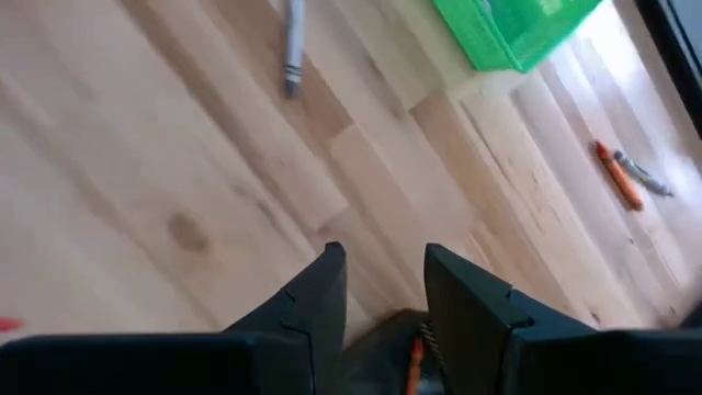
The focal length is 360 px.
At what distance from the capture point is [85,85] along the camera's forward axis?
0.775 feet

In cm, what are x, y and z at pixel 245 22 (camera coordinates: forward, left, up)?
(26.3, 8.4, 12.9)

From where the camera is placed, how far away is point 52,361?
35mm

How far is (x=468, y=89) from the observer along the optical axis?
31.6 centimetres

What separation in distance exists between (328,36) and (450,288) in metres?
0.250

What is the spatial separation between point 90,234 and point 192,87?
12.3cm

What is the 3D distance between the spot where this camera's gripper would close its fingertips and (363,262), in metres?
0.189

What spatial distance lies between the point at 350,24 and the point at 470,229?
202 millimetres

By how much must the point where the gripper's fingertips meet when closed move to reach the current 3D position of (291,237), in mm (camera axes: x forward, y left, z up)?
(169, 63, -13)

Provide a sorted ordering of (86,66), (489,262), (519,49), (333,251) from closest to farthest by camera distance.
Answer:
(333,251) < (86,66) < (519,49) < (489,262)

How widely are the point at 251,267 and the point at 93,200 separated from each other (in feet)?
0.379

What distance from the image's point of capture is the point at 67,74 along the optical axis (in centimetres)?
23.3

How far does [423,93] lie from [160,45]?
0.667 feet

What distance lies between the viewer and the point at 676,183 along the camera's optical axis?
1.281ft

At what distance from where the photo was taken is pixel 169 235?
254mm

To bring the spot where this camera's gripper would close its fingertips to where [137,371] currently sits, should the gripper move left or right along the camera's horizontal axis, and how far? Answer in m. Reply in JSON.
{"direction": "left", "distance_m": 0.032}

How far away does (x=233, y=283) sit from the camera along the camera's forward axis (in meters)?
0.267

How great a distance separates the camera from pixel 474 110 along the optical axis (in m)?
0.318

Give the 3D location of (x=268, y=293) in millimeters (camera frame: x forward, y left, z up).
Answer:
(275, 69, -74)

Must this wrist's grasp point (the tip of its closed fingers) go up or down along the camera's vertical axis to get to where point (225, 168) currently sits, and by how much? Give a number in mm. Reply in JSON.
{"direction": "up", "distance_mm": 40}

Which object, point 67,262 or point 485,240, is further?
point 485,240

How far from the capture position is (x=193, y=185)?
257 mm

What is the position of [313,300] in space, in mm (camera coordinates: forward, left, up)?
(68, 9, -20)

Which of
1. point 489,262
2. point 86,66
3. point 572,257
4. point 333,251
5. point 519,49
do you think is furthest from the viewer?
point 572,257

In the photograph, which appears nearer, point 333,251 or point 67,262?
point 333,251

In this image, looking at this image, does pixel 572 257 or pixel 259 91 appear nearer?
pixel 259 91

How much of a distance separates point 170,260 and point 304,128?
13.7 centimetres
